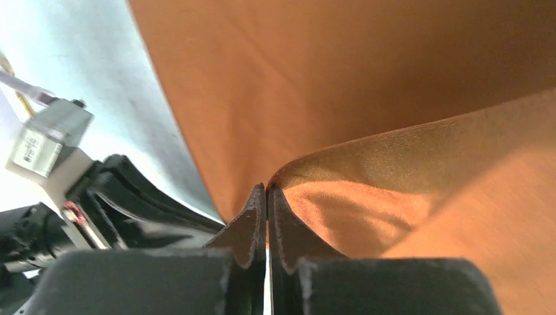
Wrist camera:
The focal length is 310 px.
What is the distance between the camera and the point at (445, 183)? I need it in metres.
0.131
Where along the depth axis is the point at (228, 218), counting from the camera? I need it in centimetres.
27.1
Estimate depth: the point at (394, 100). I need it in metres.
0.133
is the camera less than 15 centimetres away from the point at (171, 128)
No.
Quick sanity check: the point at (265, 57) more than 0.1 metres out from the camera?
Yes.
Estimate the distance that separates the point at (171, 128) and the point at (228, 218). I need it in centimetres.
9.3
